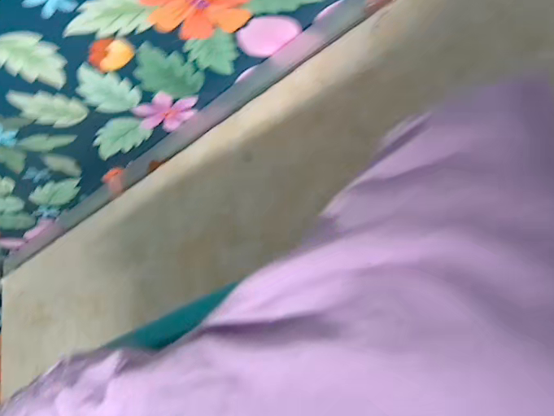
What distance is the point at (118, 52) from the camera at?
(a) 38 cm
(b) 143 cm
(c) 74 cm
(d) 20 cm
a
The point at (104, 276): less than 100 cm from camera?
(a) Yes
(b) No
a
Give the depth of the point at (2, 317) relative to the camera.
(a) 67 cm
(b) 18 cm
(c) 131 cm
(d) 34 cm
a
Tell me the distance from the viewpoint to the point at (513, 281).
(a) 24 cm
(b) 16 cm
b
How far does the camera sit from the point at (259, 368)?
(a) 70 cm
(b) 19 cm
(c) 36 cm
b
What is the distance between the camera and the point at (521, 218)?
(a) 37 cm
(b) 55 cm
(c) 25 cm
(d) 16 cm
d
